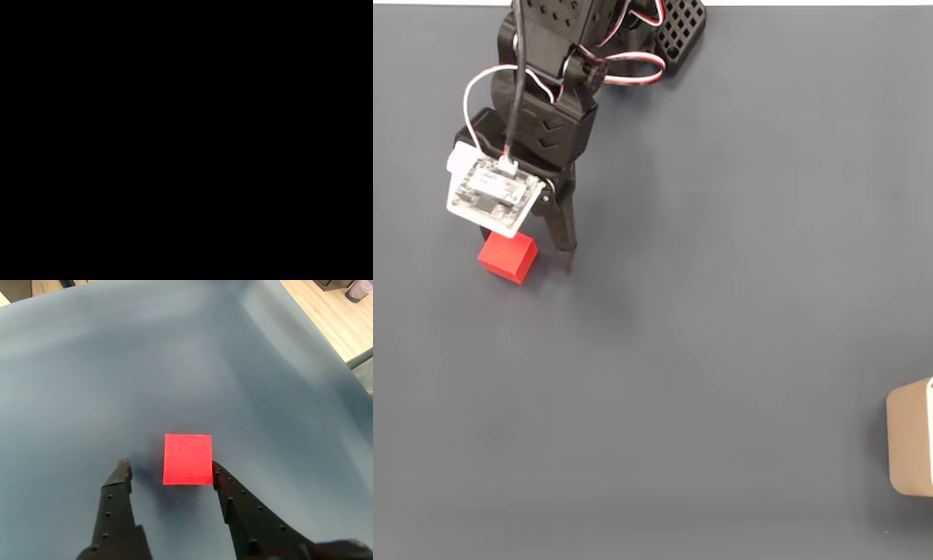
Work out whether the red cube @ (187, 459) or the surface at (299, 312) is the more distant one.
surface at (299, 312)
Work out whether the surface at (116, 463) or the surface at (15, 328) is the more distant one.
surface at (15, 328)
Work out whether the surface at (354, 384) or the surface at (265, 501) is the more distant one.
surface at (354, 384)
Please tell me the depth of the surface at (169, 492) as seen from the camera. I need it in cm. Digits only.
16.1
